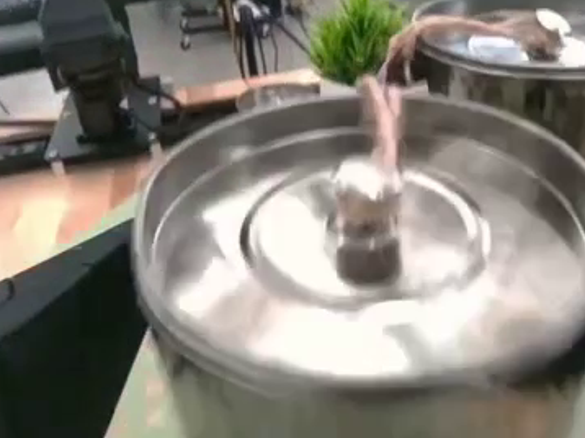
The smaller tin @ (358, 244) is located 2.6 cm from the end effector's fingertips.
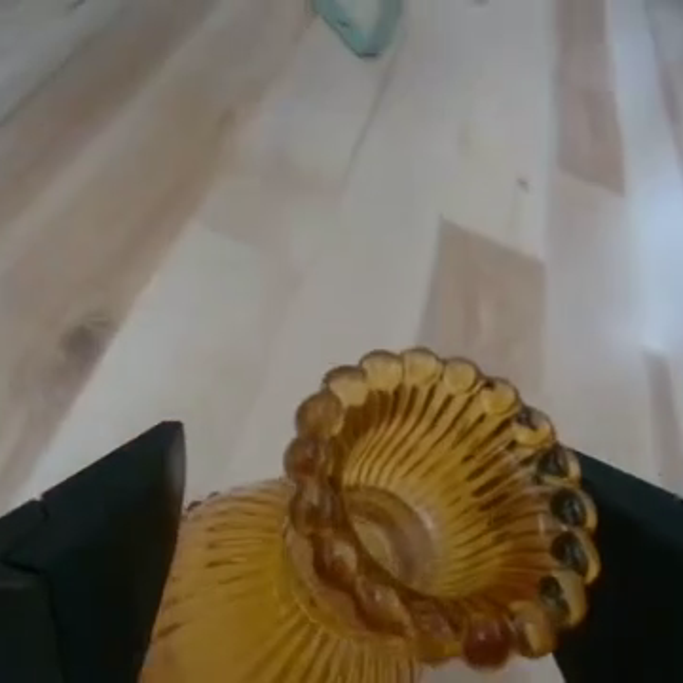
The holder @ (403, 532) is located 2.3 cm from the end effector's fingertips.
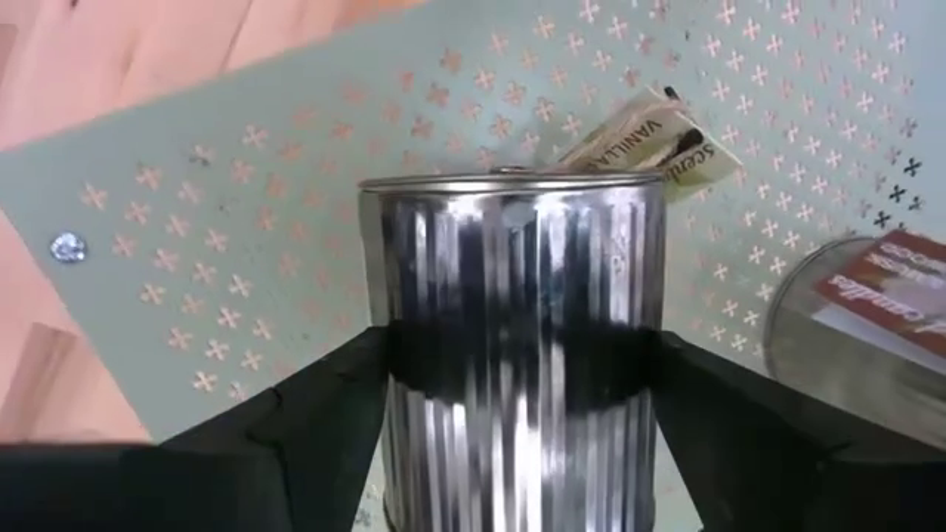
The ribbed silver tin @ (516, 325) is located 2.3 cm from the end effector's fingertips.
